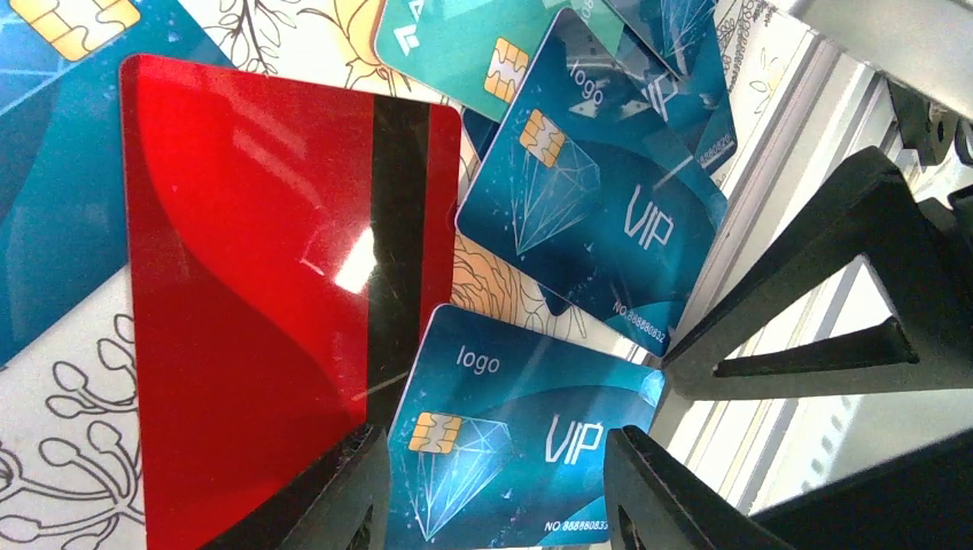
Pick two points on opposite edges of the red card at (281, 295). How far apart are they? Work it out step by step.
Physical span ≈ 5.2 cm
Endpoints: (134, 304), (448, 285)
Span in pixels = √((448 − 134)² + (304 − 285)²) = 315 px
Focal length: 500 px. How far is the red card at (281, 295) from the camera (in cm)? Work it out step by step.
Distance from the camera = focal length × physical span ÷ span in pixels = 500 × 5.2 ÷ 315 = 8.3 cm
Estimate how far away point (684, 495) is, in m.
0.065
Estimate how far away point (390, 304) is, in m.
0.095
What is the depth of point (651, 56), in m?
0.122
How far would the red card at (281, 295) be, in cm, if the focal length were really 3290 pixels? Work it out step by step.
Distance from the camera = focal length × physical span ÷ span in pixels = 3290 × 5.2 ÷ 315 = 54.3 cm
